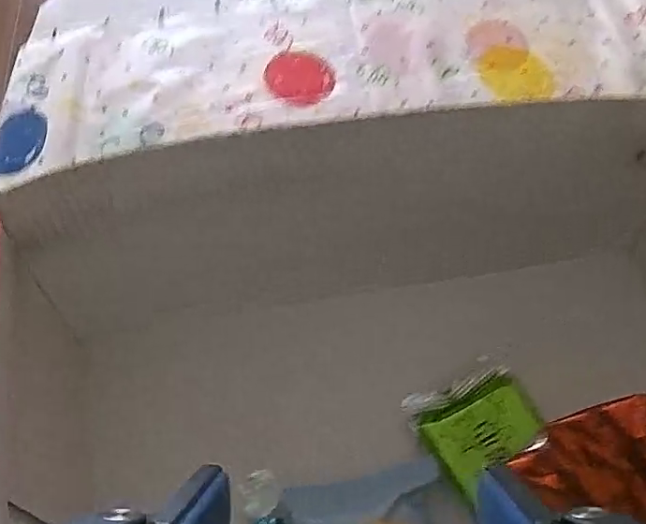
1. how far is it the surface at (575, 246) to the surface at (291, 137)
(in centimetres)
The distance is about 15.2 cm.
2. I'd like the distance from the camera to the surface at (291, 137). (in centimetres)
That's 24.3 cm.
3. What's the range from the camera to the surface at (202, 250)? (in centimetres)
Depth: 28.1 cm.
